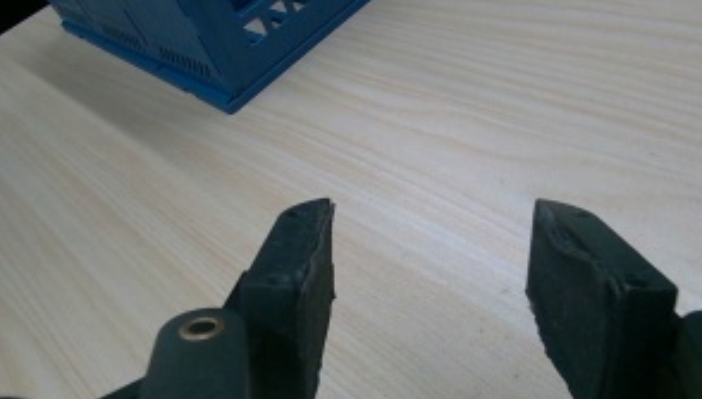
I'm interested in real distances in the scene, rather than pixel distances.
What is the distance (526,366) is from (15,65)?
17.18 inches

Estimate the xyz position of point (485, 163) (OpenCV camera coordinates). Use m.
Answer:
(0.058, -0.015, 0.218)

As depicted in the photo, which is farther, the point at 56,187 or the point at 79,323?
the point at 56,187

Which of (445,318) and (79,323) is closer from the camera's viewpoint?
(445,318)

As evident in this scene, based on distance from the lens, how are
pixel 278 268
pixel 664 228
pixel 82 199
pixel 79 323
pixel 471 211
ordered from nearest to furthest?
pixel 278 268 < pixel 664 228 < pixel 471 211 < pixel 79 323 < pixel 82 199

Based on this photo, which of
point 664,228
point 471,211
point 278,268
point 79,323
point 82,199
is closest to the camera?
point 278,268

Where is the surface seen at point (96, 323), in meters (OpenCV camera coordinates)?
(-0.105, 0.052, 0.221)

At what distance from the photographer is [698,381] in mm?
58

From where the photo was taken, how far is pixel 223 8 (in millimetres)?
266

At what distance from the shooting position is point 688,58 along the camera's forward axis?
0.22 m

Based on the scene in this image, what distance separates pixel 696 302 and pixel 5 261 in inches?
11.71

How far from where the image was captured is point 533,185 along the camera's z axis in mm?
203

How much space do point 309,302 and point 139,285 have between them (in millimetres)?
176

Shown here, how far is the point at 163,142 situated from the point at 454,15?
0.18m

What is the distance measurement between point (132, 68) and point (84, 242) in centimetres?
15.2

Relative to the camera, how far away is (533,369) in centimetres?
15.8

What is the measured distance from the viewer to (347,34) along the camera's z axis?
0.31m

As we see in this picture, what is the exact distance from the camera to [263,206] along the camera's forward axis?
0.24 meters

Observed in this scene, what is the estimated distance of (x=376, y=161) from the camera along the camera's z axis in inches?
9.33

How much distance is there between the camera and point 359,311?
189mm

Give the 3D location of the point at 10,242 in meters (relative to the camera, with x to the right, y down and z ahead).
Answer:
(-0.172, 0.022, 0.273)

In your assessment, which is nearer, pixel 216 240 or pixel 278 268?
pixel 278 268

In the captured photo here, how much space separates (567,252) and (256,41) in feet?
0.81
